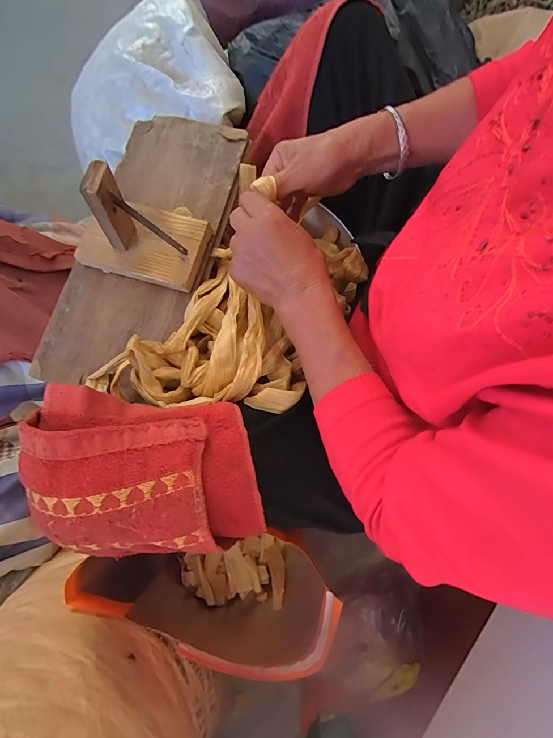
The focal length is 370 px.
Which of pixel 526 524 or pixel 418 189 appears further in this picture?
pixel 418 189

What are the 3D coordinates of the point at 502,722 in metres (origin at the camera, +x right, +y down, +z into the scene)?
(0.230, 0.360, 0.375)

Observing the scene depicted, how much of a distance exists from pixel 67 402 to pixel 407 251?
0.303 metres

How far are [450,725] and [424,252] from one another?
49.8 cm

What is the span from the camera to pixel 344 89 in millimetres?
448

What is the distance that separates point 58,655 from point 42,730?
0.239ft

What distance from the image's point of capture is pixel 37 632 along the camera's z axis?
14.53 inches

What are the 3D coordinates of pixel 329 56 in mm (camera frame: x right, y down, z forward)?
(64, -379, 447)

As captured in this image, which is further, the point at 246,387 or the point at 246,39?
the point at 246,39

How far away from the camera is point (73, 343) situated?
42.5 centimetres

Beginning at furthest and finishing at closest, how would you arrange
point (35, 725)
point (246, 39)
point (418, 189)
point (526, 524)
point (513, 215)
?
point (246, 39)
point (418, 189)
point (35, 725)
point (513, 215)
point (526, 524)

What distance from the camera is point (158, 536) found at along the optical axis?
281mm

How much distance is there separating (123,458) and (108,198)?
0.254m

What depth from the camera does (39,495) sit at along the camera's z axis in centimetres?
26.6

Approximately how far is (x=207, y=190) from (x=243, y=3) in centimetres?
56.0

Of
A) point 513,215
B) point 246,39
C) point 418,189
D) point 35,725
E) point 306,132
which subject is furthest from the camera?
point 246,39

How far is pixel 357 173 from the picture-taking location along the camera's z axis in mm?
380

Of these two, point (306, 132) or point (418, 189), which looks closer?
point (418, 189)

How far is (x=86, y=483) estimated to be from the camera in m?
0.259

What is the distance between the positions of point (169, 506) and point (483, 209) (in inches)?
11.66

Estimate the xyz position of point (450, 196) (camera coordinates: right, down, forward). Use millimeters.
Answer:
(132, -131, 280)

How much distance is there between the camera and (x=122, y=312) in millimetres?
437

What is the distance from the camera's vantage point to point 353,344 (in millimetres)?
310
